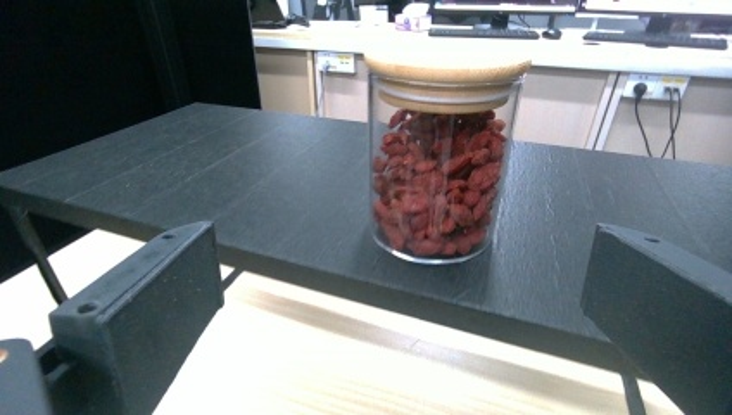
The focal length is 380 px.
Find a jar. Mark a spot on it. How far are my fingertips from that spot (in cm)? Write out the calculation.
Where the fingertips would meet: pixel (395, 229), depth: about 11.2 cm
Jar: pixel (442, 99), depth: about 14.6 cm
Forward = object depth - fingertip depth = 14.6 - 11.2 = 3.4 cm
Right of the fingertips: about 2.1 cm
Down from the fingertips: about -4.8 cm
Straight-line distance = sqrt(forward^2 + right^2 + down^2) = sqrt(3.4^2 + 2.1^2 + (-4.8)^2) = 6.2 cm
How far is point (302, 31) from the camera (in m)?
1.784
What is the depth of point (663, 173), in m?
0.256
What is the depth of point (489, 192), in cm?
16.3
